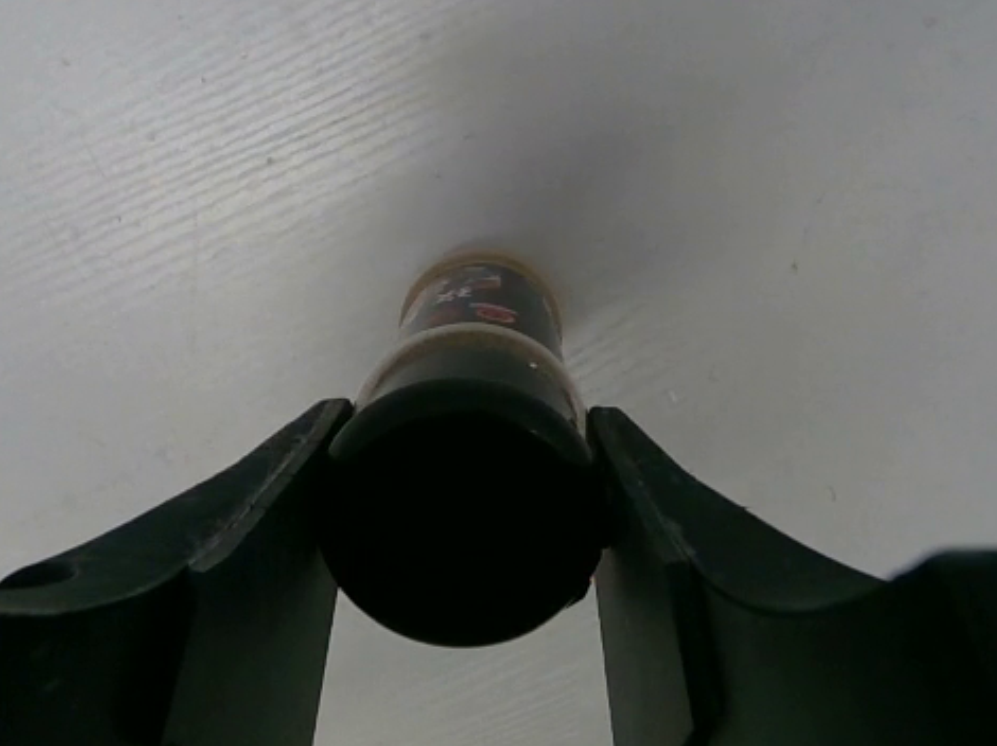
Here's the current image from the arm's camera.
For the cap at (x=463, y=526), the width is 3.8 cm.
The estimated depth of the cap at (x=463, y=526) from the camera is 11.0 cm.
